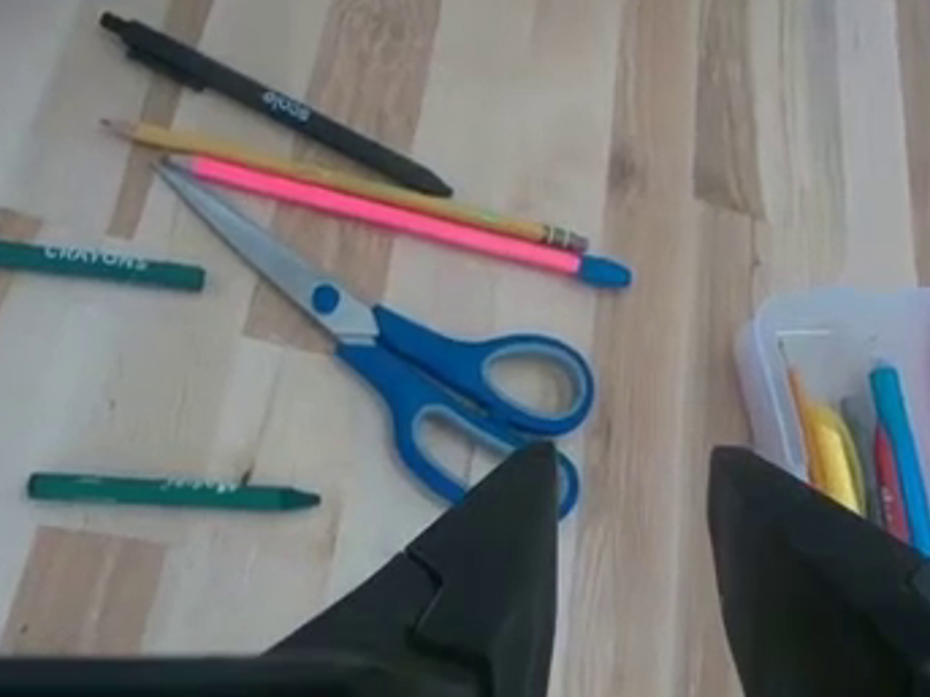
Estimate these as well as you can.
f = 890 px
Operator: Left/right offset of the yellow pencil at pixel (150, 134) with respect to the end effector? No need to be exact.
Robot: Left by 0.16 m
Operator: How far am I from the scissors, measured at the fingertips? No need to be exact.
Robot: 0.22 m
Operator: You're looking through the wrist camera. How would you move to aim straight at the black pen at pixel (161, 52)? No need to be exact.
Robot: Left by 0.16 m, then up by 0.04 m
Operator: how far ahead of the gripper tips is the yellow pencil at pixel (150, 134) along its axis
No need to be exact.
Robot: 0.23 m
Operator: Looking down the gripper's axis, how far ahead of the tips is the black pen at pixel (161, 52)? No need to be exact.
Robot: 0.25 m
